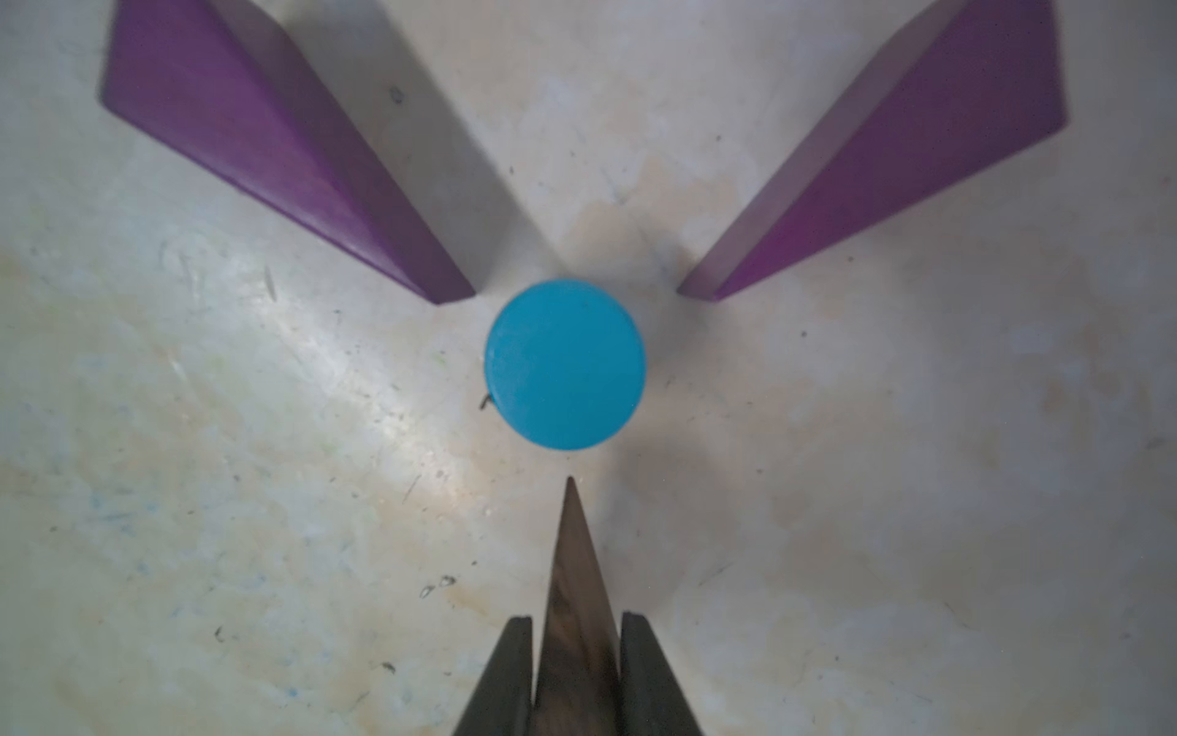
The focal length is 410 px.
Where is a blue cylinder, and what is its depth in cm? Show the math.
Position in the image: (565, 363)
Edges: (506, 305), (625, 425)
Size in the image = √((625 − 506)² + (425 − 305)²) = 169 px
Actual size ≈ 2.9 cm
Depth = focal length × actual size / size in the image = 410 × 2.9 / 169 = 7.0 cm
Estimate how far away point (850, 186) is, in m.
0.069
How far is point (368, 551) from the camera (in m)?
0.121
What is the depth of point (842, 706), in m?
0.130
